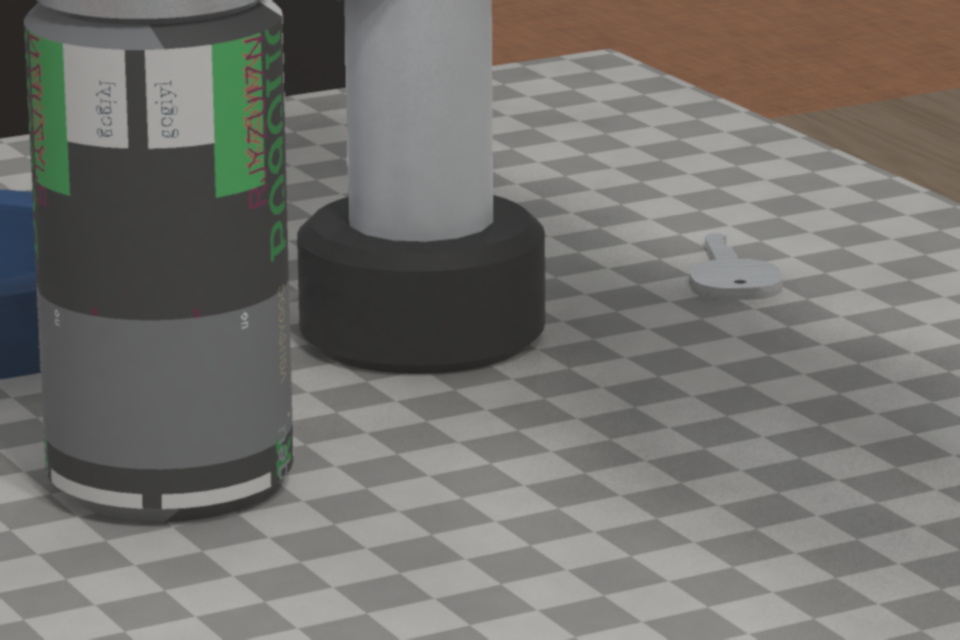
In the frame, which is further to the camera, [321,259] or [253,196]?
[321,259]

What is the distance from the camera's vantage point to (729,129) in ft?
4.182

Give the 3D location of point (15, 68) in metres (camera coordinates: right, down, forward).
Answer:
(-0.179, -0.097, 1.469)

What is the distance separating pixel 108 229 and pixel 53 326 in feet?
0.114

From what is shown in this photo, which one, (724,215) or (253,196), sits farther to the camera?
(724,215)

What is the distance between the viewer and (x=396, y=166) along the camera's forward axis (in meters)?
1.040

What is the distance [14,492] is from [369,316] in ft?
0.407

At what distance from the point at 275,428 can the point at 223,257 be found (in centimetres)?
5.1

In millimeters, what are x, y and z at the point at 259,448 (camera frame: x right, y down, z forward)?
(-55, 32, 945)

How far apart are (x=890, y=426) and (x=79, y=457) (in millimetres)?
218

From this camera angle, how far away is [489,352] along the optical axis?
1.047 meters

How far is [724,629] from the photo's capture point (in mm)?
880

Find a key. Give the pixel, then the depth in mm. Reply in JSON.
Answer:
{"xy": [733, 274], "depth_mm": 1116}

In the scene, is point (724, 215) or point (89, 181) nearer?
point (89, 181)

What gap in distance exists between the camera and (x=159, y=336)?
923 mm

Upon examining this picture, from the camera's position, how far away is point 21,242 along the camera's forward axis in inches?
44.12

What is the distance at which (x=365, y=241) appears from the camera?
1.046 metres

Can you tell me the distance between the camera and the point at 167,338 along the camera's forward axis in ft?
3.030
